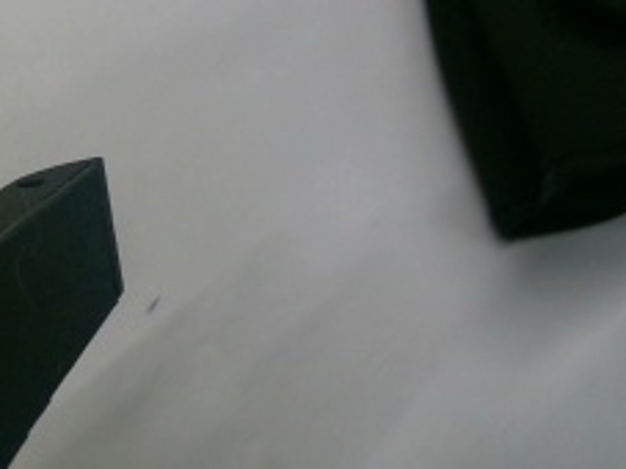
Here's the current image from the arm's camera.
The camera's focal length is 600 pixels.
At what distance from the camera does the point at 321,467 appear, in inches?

Approximately 5 inches.

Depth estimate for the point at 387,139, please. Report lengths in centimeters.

Close to 15 centimeters.

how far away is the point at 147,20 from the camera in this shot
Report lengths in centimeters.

Approximately 16 centimeters.

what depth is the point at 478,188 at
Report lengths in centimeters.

The depth is 14 centimeters.

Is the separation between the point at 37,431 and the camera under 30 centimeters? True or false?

true

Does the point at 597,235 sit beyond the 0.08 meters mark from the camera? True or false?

true

